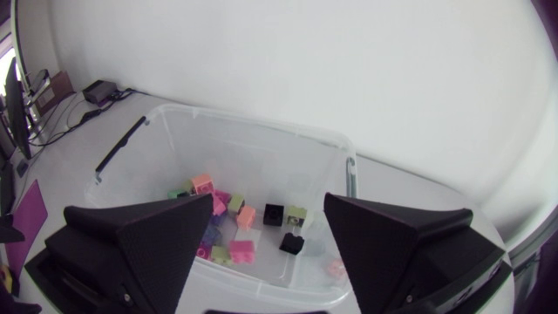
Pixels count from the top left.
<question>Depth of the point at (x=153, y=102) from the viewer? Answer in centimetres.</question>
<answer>60.2 cm</answer>
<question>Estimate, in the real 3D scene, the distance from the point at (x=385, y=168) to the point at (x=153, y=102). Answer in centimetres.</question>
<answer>75.3 cm</answer>
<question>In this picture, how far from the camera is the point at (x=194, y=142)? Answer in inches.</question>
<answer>11.2 in</answer>
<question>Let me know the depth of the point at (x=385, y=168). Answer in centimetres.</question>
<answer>43.2 cm</answer>
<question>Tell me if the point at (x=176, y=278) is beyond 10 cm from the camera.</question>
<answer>no</answer>
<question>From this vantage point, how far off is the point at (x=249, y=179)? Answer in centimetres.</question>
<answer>31.1 cm</answer>
